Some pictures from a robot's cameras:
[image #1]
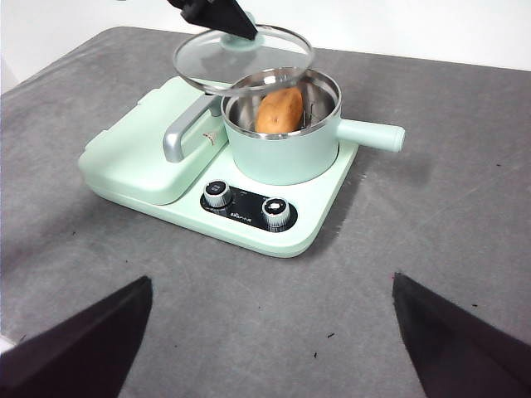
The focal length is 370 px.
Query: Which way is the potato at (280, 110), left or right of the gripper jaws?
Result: right
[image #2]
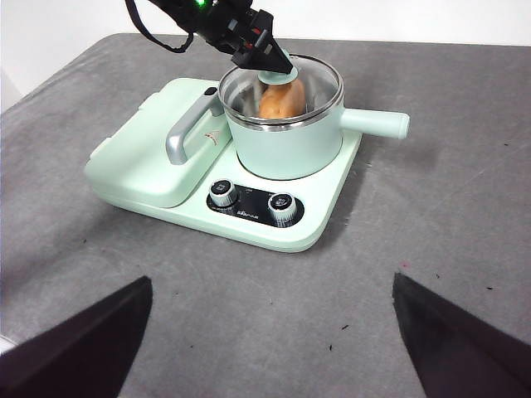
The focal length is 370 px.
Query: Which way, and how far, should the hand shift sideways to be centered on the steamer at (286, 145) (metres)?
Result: right by 0.017 m
